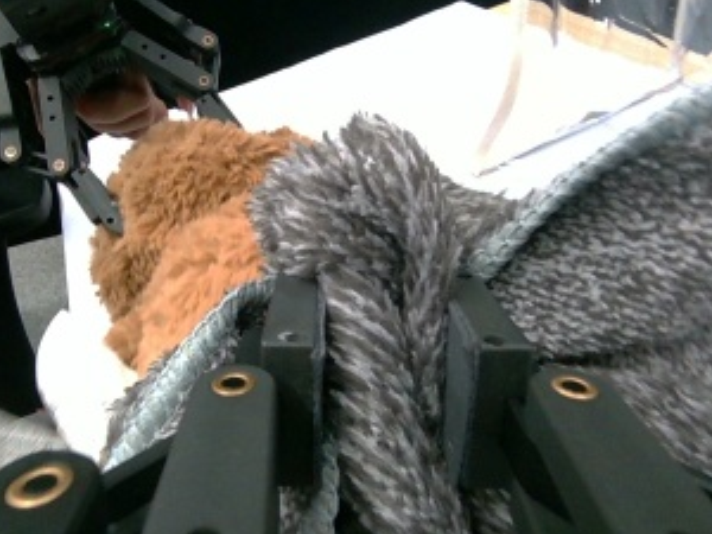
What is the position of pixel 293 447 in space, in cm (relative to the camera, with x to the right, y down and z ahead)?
(-0.9, 2.6, 7.5)

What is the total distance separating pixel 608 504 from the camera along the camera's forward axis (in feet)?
0.169

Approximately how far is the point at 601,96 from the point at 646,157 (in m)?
0.388

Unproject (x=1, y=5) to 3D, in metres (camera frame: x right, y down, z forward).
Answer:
(-0.153, -0.113, 0.210)

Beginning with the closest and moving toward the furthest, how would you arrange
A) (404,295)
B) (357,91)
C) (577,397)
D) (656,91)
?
(577,397) < (404,295) < (656,91) < (357,91)

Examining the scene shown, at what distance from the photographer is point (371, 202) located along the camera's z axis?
0.304 feet

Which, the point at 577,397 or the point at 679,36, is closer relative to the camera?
the point at 577,397

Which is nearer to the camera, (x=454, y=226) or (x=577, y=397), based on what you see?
(x=577, y=397)

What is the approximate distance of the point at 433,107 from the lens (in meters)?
0.464

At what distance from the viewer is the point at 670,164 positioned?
0.096 meters

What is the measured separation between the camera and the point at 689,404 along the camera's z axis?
89 mm

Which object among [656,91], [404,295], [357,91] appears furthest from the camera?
[357,91]

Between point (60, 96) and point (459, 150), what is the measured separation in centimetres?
28.2

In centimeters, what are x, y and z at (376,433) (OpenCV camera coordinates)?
(0.3, 2.5, 7.8)

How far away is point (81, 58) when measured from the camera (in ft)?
0.795

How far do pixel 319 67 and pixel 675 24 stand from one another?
12.93 inches

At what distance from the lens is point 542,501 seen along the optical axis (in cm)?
6.6

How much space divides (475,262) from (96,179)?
0.195 m

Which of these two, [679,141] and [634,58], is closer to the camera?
[679,141]

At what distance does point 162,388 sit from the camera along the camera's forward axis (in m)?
0.086

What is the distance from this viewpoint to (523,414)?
2.85 inches

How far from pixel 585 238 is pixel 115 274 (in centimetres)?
19.0

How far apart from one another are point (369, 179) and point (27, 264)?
178.0 cm
